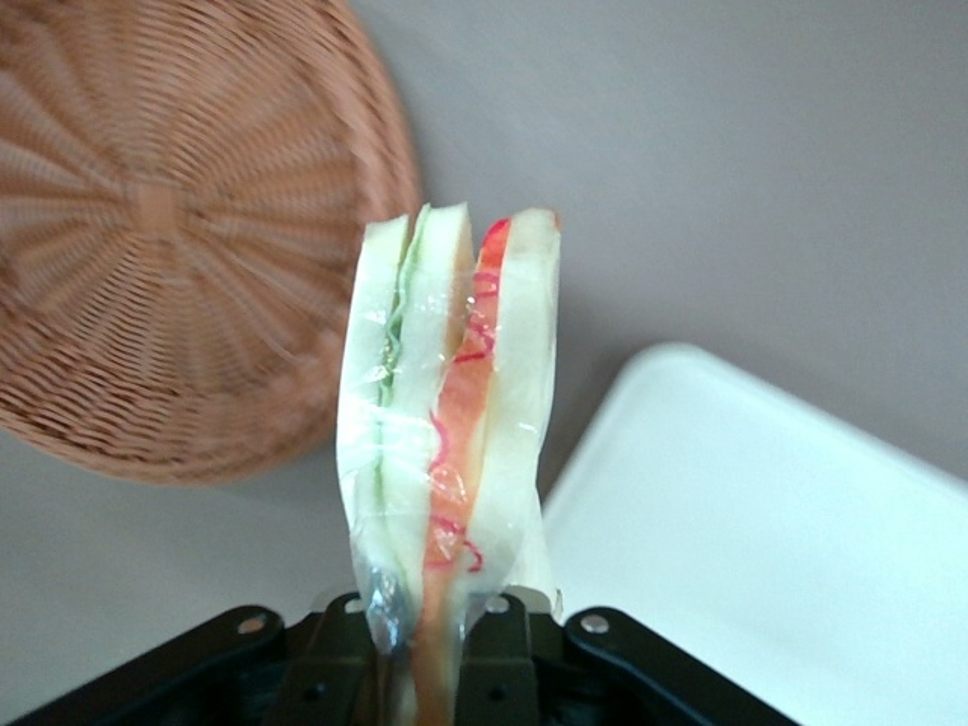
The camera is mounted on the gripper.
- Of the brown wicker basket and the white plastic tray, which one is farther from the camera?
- The white plastic tray sits farther back.
